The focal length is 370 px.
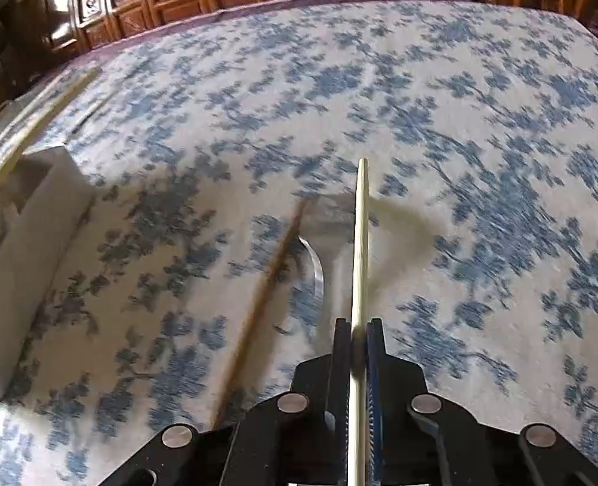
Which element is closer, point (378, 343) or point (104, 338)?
point (378, 343)

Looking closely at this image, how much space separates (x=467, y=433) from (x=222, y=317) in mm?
144

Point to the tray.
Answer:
(11,268)

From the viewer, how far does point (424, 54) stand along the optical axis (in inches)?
13.08

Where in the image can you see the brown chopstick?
(258, 311)

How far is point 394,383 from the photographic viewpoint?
0.282 ft

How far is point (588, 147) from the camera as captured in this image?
20.5cm

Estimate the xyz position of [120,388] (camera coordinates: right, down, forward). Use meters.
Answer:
(-0.100, 0.078, 0.173)

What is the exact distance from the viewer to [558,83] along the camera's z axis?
0.866ft

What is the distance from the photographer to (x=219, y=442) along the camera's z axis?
0.244 ft

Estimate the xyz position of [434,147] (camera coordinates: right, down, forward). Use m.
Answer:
(0.092, -0.067, 0.235)

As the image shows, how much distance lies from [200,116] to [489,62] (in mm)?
292

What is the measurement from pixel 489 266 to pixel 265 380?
0.409 feet

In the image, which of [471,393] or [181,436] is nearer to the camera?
[181,436]

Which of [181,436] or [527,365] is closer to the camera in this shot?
[181,436]

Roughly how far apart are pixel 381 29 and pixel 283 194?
30.3 cm

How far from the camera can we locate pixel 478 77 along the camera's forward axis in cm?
28.5

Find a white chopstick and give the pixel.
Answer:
(360, 245)

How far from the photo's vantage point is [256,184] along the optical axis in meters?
0.248

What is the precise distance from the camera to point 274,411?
7.7 centimetres
